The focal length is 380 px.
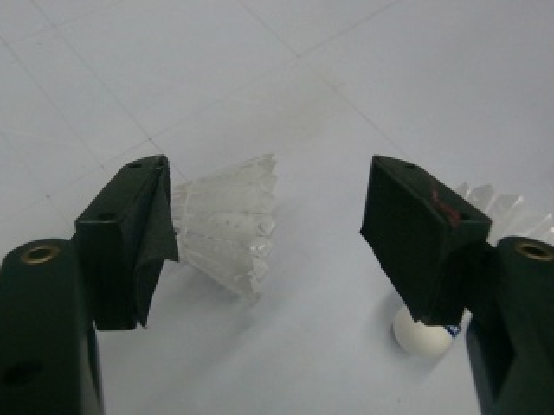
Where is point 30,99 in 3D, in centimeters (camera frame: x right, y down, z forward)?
(-13.6, -6.0, 19.7)

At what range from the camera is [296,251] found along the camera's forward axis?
0.643 ft

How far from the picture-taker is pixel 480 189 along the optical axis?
0.176m

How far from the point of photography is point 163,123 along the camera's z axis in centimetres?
21.1

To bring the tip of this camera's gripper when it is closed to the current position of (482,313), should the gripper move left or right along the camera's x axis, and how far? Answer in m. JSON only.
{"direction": "right", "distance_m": 0.044}

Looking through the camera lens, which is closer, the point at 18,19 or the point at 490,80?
the point at 18,19

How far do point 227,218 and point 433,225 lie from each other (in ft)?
0.252

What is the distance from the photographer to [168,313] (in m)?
0.167

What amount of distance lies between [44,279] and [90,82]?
0.183 metres

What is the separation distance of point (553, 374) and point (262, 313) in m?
0.135

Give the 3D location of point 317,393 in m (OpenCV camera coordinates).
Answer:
(0.018, 0.083, 0.168)

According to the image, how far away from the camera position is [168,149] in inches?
8.03

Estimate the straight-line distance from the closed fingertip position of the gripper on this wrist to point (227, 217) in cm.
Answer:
3.6

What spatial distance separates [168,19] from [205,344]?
208 mm

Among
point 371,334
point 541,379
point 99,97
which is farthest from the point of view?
point 99,97

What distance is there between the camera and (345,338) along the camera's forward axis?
182mm

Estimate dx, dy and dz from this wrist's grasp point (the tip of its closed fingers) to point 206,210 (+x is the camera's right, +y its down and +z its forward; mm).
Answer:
(-25, 5, 36)

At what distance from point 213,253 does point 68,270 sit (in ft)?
0.255

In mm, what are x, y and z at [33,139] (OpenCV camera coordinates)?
(-128, -36, 188)

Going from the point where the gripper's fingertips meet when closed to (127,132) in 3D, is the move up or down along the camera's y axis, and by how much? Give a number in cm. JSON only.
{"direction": "up", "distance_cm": 3.7}

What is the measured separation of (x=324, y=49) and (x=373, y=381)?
0.214 meters

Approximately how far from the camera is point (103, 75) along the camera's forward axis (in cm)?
21.5

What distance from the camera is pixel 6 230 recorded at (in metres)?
0.165

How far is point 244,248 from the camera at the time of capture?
13.7cm

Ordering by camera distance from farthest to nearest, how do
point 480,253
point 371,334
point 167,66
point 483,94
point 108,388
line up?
point 483,94 → point 167,66 → point 371,334 → point 108,388 → point 480,253

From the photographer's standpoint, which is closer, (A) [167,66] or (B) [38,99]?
(B) [38,99]
